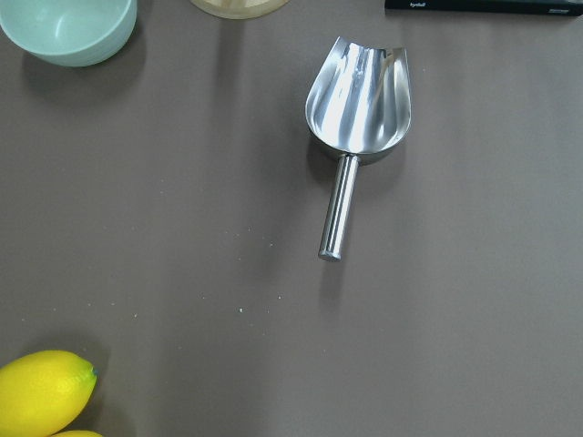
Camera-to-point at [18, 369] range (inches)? about 13.0 inches
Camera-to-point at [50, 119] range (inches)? about 17.2 inches
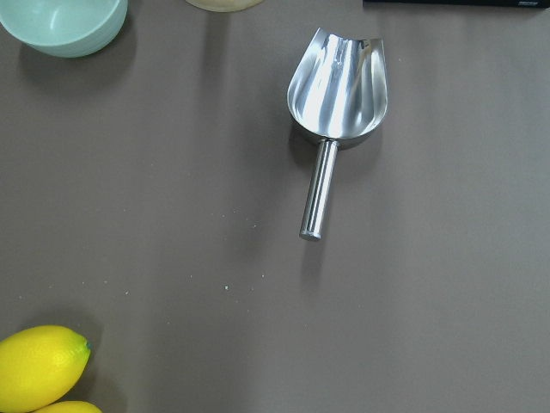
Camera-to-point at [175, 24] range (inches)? about 17.9 inches
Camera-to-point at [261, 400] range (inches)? about 14.2 inches
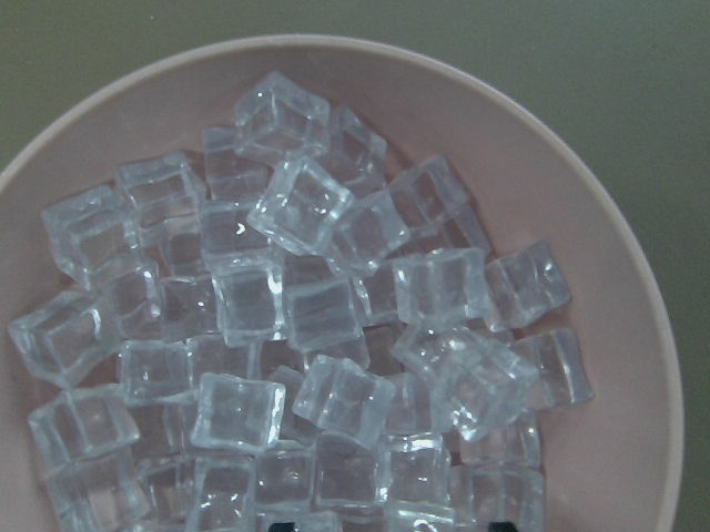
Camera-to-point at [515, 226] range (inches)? about 6.9 inches
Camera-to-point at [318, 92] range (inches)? about 6.4 inches
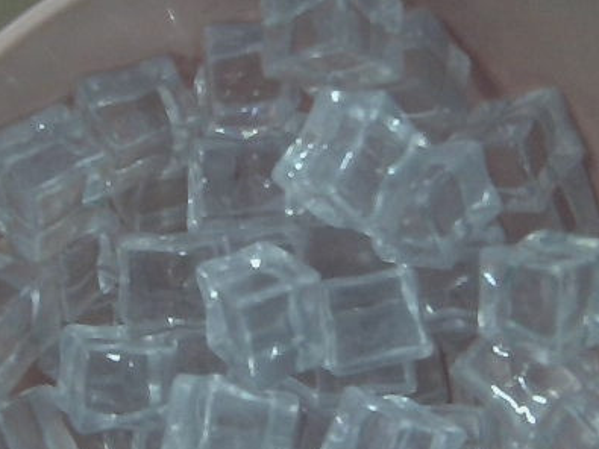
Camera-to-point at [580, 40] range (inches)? about 5.7 inches
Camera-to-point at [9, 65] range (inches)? about 4.9 inches
